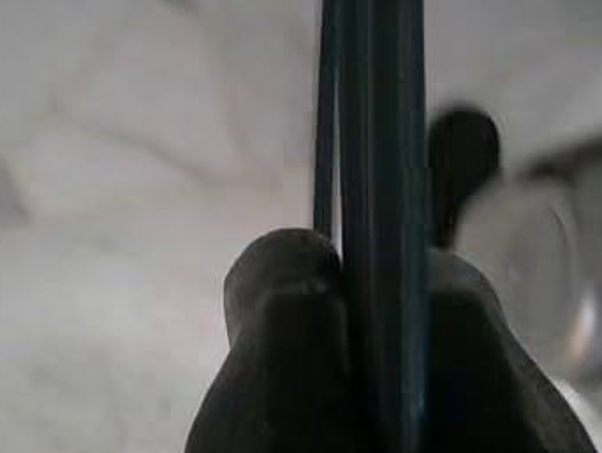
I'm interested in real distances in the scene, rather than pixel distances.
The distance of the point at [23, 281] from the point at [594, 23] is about 56 centimeters.
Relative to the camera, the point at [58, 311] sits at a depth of 66 centimeters.
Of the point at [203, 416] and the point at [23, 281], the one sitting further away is the point at [23, 281].
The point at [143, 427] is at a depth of 68 centimeters.
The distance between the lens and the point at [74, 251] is 65 centimeters.
